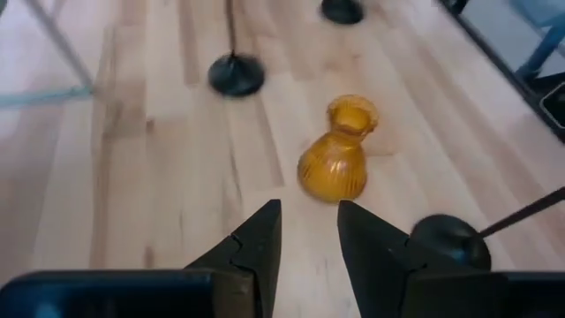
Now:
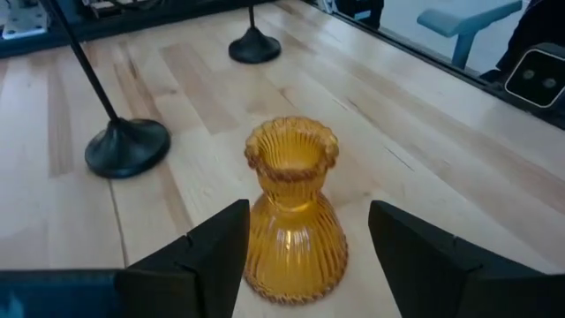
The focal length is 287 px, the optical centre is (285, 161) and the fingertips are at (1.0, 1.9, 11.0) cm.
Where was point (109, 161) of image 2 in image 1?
[224, 83]
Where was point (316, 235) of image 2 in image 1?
[350, 168]
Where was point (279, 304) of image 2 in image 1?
[316, 200]
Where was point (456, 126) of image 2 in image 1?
[483, 124]
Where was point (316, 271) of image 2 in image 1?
[343, 189]
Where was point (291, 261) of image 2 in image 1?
[330, 179]
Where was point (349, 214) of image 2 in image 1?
[374, 162]
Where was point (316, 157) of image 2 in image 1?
[364, 124]
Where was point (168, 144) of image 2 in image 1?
[262, 80]
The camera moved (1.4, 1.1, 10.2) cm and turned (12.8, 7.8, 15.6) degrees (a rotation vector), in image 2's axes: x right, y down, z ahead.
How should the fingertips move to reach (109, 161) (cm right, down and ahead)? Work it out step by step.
Match in image 1: (224, 83)
Lens distortion: small
Without the rotation = (224, 83) rotated by (-12.8, -7.8, -15.6) degrees = (174, 171)
Disparity in x = 174 - 109 = 65 px
Pixels from centre = 174 - 285 = -111 px
Depth = (focal length * move right - pixels from centre * move ahead) / disparity = (287 * 1.4 - (-111) * 10.2) / 65 = (401.8 - (-1132.2)) / 65 = 1534 / 65 = 23.6 cm
Right of the camera = (x - centre x) * depth / focal length = (109 - 285) * 23.6 / 287 = -14.5 cm
Down from the camera = (y - centre y) * depth / focal length = (161 - 161) * 23.6 / 287 = 0.0 cm
Offset = (right, down, depth) - fingertips = (-14.5, 0.0, 23.6) - (1.0, 1.9, 11.0) = (-15.5, -1.9, 12.6) cm
Between the fingers? no
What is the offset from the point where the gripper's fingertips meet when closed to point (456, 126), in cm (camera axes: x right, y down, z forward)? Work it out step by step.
Match in image 1: (483, 124)
Lens distortion: small
Without the rotation = (483, 124) rotated by (-12.8, -7.8, -15.6) degrees = (420, 146)
Disparity in x = 420 - 456 = -36 px
Pixels from centre = 420 - 285 = 135 px
Depth = (focal length * move right - pixels from centre * move ahead) / disparity = (287 * 1.4 - 135 * 10.2) / (-36) = (401.8 - 1377) / (-36) = -975.2 / (-36) = 27.1 cm
Right of the camera ~ 16.4 cm
Down from the camera ~ -3.3 cm
Offset = (right, down, depth) - fingertips = (16.4, -3.3, 27.1) - (1.0, 1.9, 11.0) = (15.4, -5.2, 16.1) cm
Between the fingers? no
